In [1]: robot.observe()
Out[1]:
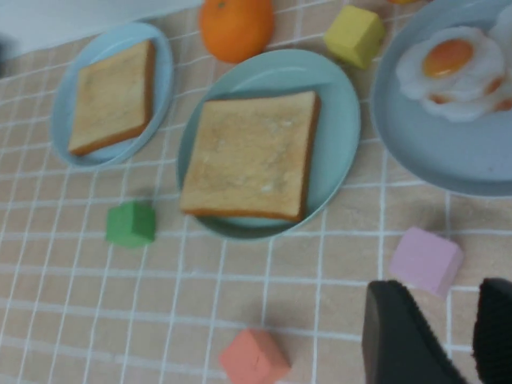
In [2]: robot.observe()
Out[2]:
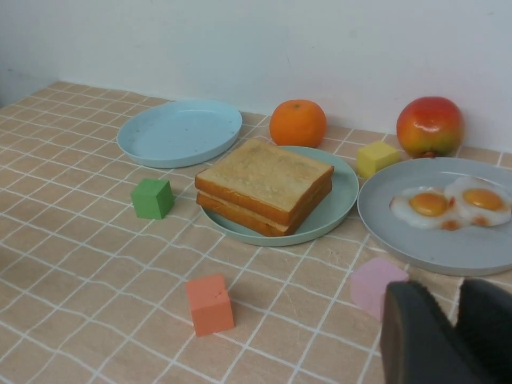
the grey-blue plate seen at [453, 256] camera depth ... 472 mm
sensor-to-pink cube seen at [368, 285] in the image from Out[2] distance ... 412 mm
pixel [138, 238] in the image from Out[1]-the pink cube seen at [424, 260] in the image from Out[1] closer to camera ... the pink cube seen at [424, 260] in the image from Out[1]
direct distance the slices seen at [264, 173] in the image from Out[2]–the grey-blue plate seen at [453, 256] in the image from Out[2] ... 209 mm
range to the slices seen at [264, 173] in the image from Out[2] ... 535 mm
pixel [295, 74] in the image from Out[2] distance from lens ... 707 mm
